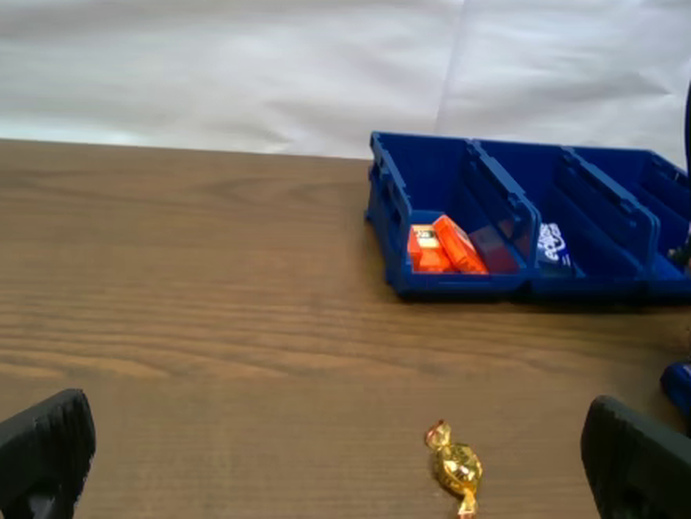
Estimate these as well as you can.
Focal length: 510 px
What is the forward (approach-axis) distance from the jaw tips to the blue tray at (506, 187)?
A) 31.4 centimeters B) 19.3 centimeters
A
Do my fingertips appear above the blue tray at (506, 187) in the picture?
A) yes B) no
B
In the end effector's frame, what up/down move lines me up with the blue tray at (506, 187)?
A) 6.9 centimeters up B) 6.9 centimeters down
B
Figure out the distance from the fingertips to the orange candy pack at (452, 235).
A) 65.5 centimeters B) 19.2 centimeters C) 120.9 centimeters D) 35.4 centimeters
D
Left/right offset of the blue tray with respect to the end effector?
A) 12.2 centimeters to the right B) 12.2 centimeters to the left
A
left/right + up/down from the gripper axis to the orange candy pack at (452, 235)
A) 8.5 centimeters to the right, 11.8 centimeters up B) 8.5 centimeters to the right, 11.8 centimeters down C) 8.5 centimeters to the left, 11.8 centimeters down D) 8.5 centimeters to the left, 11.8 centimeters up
B
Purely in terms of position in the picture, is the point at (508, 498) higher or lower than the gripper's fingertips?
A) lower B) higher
A
